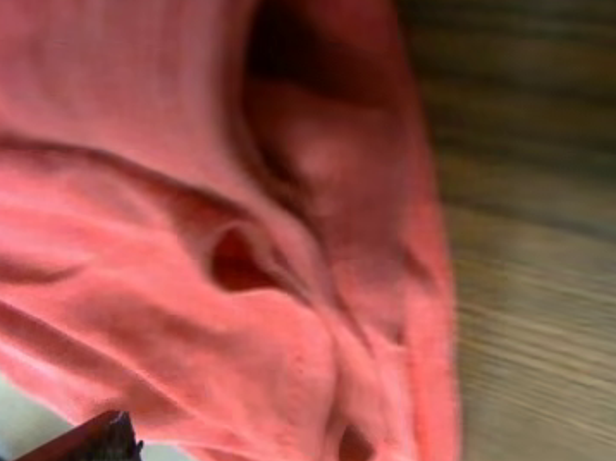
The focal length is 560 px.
I need to center on the bunched hem at pixel column 312, row 274. Shift left or right? Answer: left
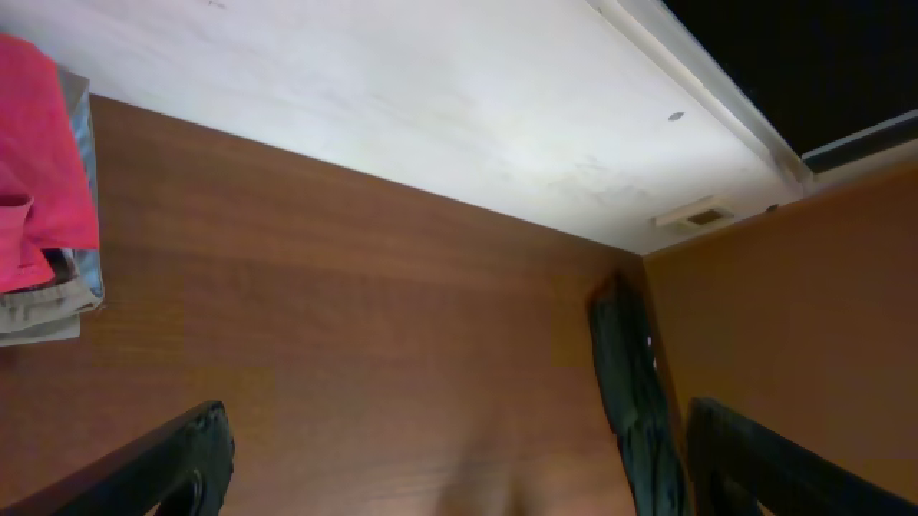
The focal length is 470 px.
I need to center on the red shirt at pixel column 52, row 201. Shift left or right? Answer: left
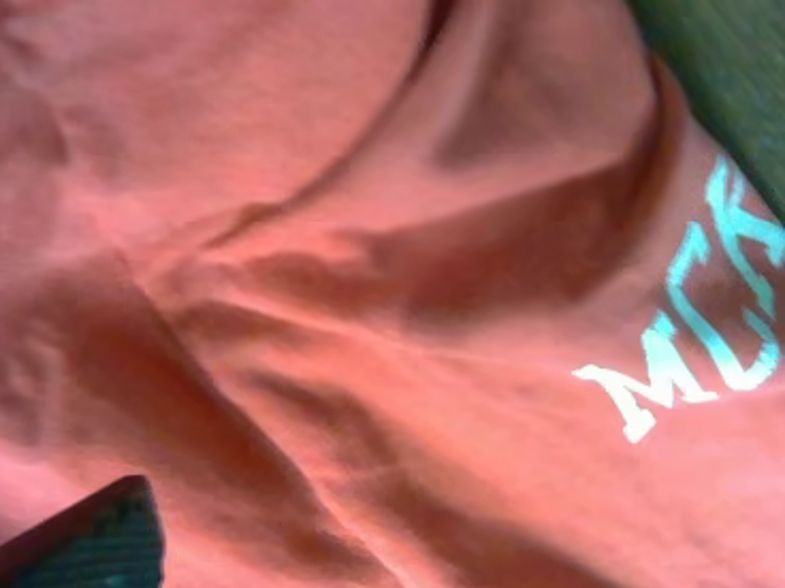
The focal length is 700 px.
I need to center on the cloth at pixel column 338, row 246. Shift left or right? Answer: left
